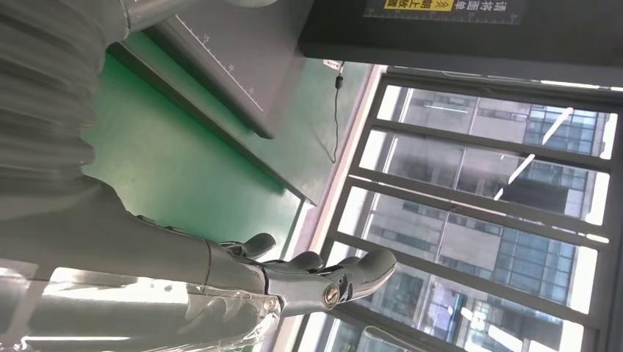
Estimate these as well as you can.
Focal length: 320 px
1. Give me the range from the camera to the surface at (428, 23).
Maybe 15.1 in.
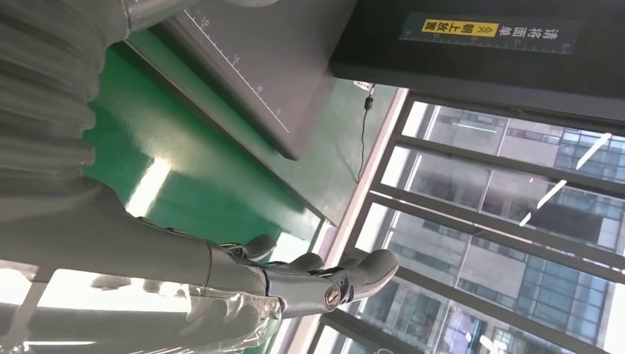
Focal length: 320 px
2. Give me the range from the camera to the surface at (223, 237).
Maybe 17.5 in.
